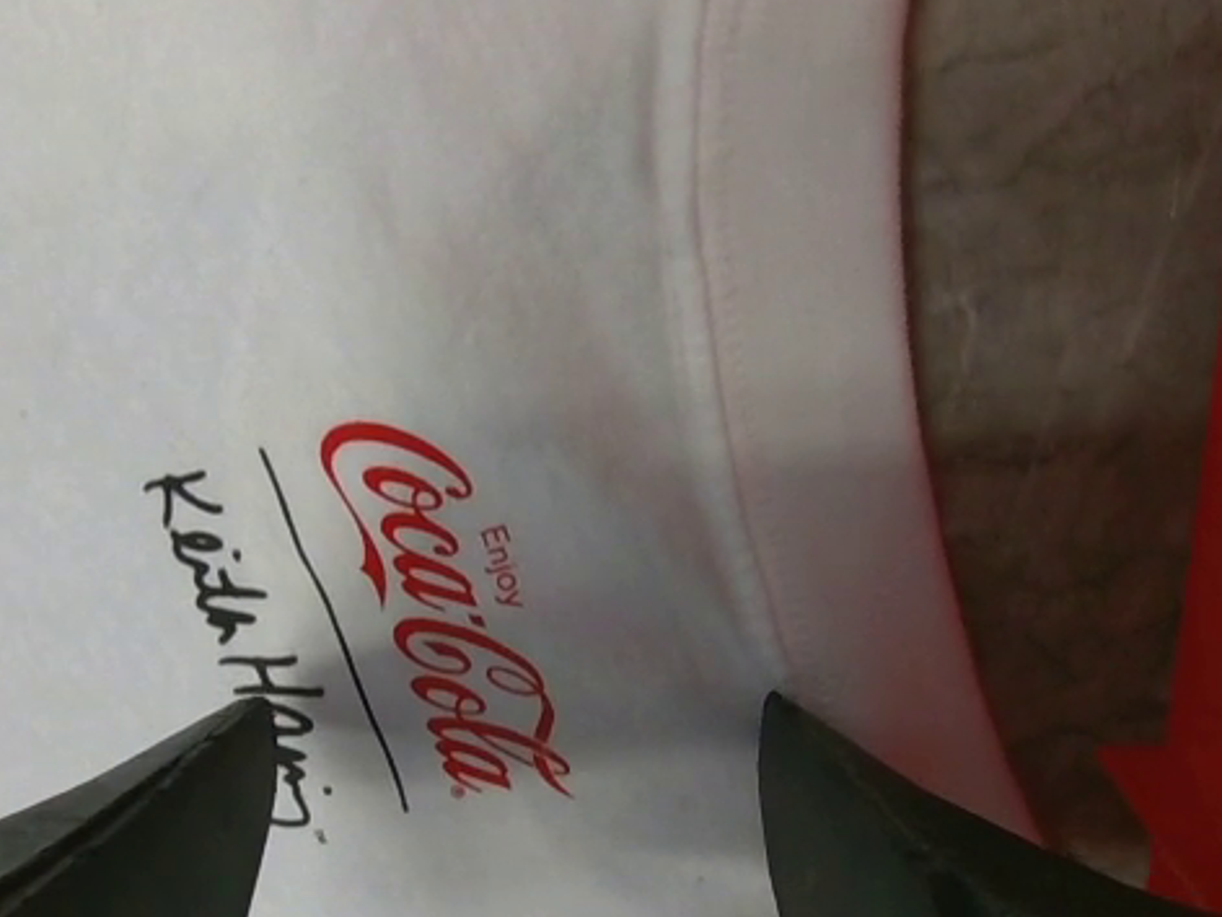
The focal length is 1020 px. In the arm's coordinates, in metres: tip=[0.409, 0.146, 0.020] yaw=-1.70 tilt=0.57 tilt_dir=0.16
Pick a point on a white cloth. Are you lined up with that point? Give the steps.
White cloth: pixel (508, 275)
Going straight down, the gripper lands at: (521, 709)
Offset right in the picture: about 0.000 m
Offset up in the picture: about 0.064 m
Picture right, in the arm's axes = (cos(yaw), sin(yaw)) = (cos(-1.70), sin(-1.70)) = (-0.129, -0.992)
Picture up, in the arm's axes = (-sin(yaw), cos(yaw)) = (0.992, -0.129)
Move = offset right * picture right + offset up * picture up = 0.000 * (-0.129, -0.992) + 0.064 * (0.992, -0.129) = (0.063, -0.008) m
Goal = tip + move = (0.409, 0.146) + (0.063, -0.008) = (0.472, 0.138) m
Length of the move = sqrt(0.063^2 + (-0.008)^2) = 0.064 m
Lined up (within 0.02 m)? 0.064 >= 0.02, so no
